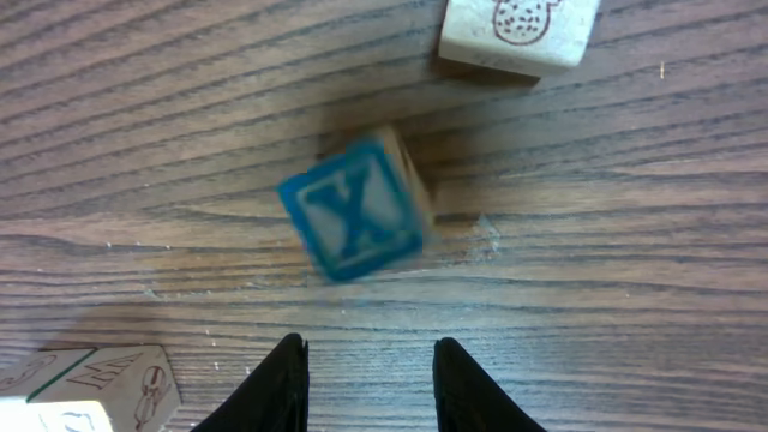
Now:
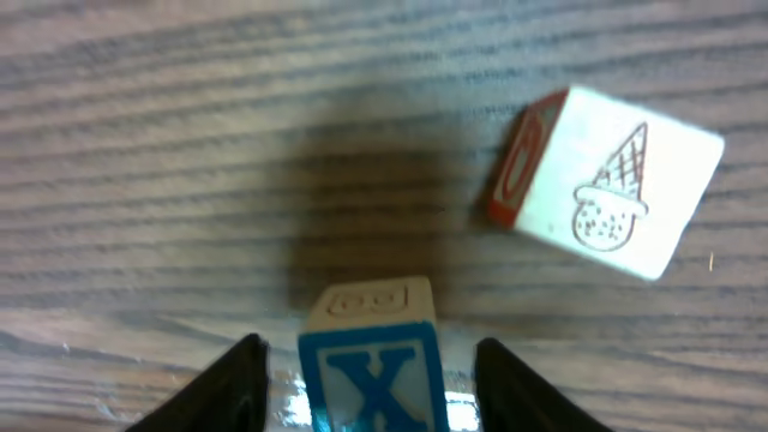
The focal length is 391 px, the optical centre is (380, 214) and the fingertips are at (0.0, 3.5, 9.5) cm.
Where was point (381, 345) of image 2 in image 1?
[344, 170]
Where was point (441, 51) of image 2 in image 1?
out of view
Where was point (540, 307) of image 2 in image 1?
[505, 143]
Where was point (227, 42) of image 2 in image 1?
out of view
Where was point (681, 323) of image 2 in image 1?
[638, 136]
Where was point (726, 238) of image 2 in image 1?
[675, 43]
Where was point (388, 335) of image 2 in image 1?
[347, 160]
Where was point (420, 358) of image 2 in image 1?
[382, 173]
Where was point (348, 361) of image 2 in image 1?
[325, 192]
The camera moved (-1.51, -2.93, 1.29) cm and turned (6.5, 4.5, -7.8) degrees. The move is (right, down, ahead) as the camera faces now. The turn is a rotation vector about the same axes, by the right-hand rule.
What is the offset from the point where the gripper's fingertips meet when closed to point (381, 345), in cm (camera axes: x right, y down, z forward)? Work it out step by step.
Same point in image 1: (344, 170)
Lens distortion: small
Without the rotation = (344, 170) rotated by (-6.5, -4.5, 7.8) degrees = (317, 208)
Shift in y = 208 - 345 = -137 px
Pixels from centre = 208 - 214 = -6 px
Depth = (focal length · move down - pixels from centre · move ahead) / shift = (391 · (-2.93) - (-6) · 1.29) / (-137) = (-1145.63 - (-7.74)) / (-137) = -1137.89 / (-137) = 8.3 cm
Right of the camera = (x - centre x) · depth / focal length = (381 - 380) · 8.3 / 391 = 0.0 cm
Down from the camera = (y - centre y) · depth / focal length = (345 - 214) · 8.3 / 391 = 2.8 cm
From the fingertips = (right, down, depth) - fingertips = (0.0, 2.8, 8.3) - (0.0, 3.5, 9.5) = (0.0, -0.7, -1.2) cm
Between the fingers? maybe
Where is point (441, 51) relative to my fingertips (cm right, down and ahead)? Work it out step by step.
Same point in image 1: out of view, so can't triangulate
Depth ≈ 10.0 cm
Right of the camera = (x - centre x) · depth / focal length = (441 - 380) · 10.0 / 391 = 1.6 cm
Down from the camera = (y - centre y) · depth / focal length = (51 - 214) · 10.0 / 391 = -4.2 cm
From the fingertips = (right, down, depth) - fingertips = (1.6, -4.2, 10.0) - (0.0, 3.5, 9.5) = (1.6, -7.7, 0.5) cm
Between the fingers? no
